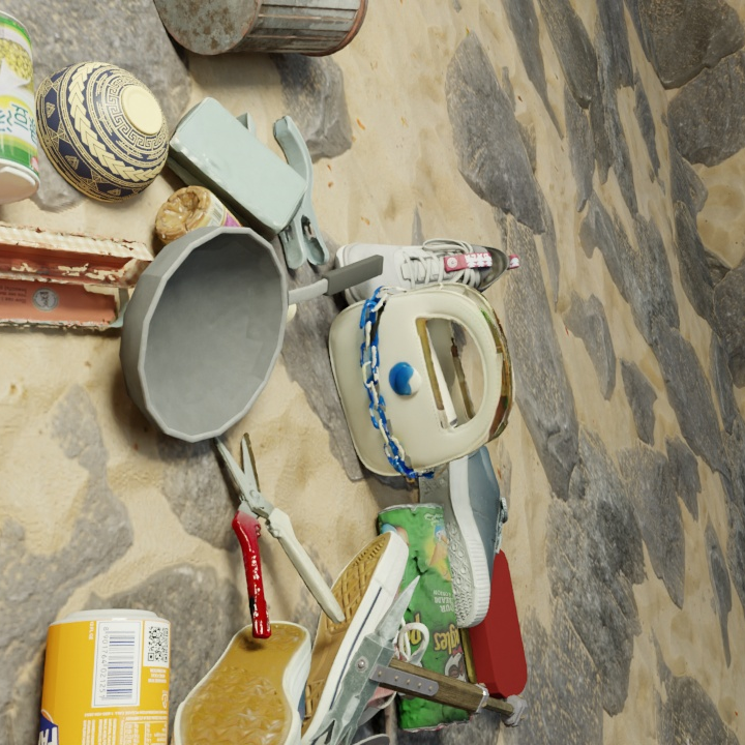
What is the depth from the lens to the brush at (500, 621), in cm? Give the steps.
Opposite edges: (496, 553), (521, 692)
Actual size across the view ~ 16.4 cm
Size in the image = sqrt((521 - 496)**2 + (692 - 553)**2) = 141 px
Focal length ~ 950 px
Depth = focal length * actual size / size in the image = 950 * 16.4 / 141 = 110.5 cm
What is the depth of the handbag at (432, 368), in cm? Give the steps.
Opposite edges: (421, 286), (421, 474)
Actual size across the view ~ 18.9 cm
Size in the image = 474 - 286 = 188 px
Depth = focal length * actual size / size in the image = 950 * 18.9 / 188 = 95.5 cm
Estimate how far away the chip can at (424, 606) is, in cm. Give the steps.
Opposite edges: (412, 504), (437, 729)
Actual size across the view ~ 23.2 cm
Size in the image = sqrt((437 - 412)**2 + (729 - 504)**2) = 226 px
Depth = focal length * actual size / size in the image = 950 * 23.2 / 226 = 97.5 cm
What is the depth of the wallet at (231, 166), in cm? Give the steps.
Opposite edges: (177, 125), (299, 203)
Actual size across the view ~ 13.5 cm
Size in the image = sqrt((299 - 177)**2 + (203 - 125)**2) = 145 px
Depth = focal length * actual size / size in the image = 950 * 13.5 / 145 = 88.4 cm
